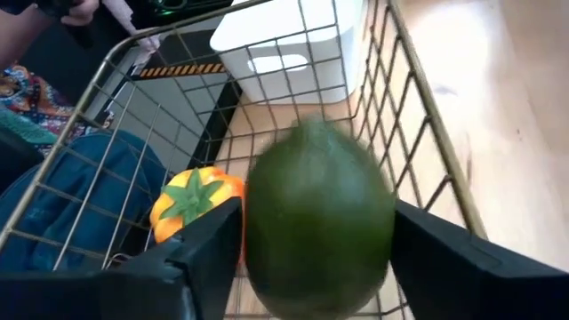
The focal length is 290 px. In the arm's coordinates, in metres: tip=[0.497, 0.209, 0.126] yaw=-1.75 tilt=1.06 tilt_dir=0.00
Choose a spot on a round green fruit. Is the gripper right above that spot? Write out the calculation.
Round green fruit: at (317, 218)
Spot straight below the gripper: (311, 209)
Error right in the image ≈ 0.007 m
Error up in the image ≈ -0.017 m
Image right, in the arm's axes = (cos(yaw), sin(yaw)) = (cos(-1.75), sin(-1.75)) = (-0.178, -0.984)
Image up, in the arm's axes = (-sin(yaw), cos(yaw)) = (0.984, -0.178)
Move = error right * image right + error up * image up = 0.007 * (-0.178, -0.984) + (-0.017) * (0.984, -0.178) = (-0.018, -0.004) m
Goal = tip + move = (0.497, 0.209) + (-0.018, -0.004) = (0.479, 0.205) m
Length of the move = sqrt((-0.018)^2 + (-0.004)^2) = 0.018 m
Lined up (within 0.02 m)? 0.018 < 0.02, so yes
